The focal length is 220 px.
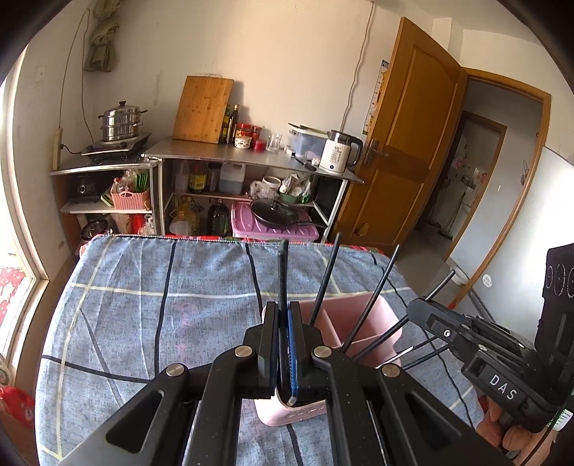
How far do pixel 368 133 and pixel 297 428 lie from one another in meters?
1.43

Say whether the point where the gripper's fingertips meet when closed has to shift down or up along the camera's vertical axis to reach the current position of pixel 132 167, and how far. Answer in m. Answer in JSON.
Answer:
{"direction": "up", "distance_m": 0.430}

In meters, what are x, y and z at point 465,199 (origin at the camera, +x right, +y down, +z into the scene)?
(3.135, -0.891, 2.800)

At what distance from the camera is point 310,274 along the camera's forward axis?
458 mm

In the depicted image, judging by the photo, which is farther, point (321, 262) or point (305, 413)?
point (321, 262)

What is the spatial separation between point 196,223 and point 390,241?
1570mm

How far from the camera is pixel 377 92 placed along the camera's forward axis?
1.23 meters

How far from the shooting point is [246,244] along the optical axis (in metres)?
0.48

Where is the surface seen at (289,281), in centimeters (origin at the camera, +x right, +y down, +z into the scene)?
(0.9, 6.0, 43.3)

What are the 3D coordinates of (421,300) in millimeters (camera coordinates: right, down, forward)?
(101, 37, 137)

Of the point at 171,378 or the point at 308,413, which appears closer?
the point at 171,378

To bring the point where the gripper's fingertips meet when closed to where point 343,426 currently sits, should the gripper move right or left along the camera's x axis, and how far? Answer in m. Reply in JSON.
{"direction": "right", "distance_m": 0.016}

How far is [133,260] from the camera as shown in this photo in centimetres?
36.1

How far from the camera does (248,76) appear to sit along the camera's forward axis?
105.9cm

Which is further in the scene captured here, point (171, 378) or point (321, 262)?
point (321, 262)

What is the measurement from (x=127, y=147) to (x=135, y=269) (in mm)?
860

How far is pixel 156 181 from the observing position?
936 millimetres

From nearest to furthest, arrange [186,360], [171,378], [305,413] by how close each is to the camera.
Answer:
[171,378] < [305,413] < [186,360]

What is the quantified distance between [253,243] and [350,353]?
0.34m

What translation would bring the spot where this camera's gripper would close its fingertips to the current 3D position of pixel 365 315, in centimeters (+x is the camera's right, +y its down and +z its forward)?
(7.3, 2.4, 5.5)

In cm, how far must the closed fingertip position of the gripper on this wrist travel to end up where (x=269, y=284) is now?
28.2

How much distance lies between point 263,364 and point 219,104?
143.3 centimetres

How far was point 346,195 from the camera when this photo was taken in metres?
1.41

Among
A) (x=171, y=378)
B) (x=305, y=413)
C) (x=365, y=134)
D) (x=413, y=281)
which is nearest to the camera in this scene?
(x=171, y=378)

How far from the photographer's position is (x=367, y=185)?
53.40 inches

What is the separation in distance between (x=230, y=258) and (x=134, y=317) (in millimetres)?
224

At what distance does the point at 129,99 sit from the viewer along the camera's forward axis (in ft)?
2.96
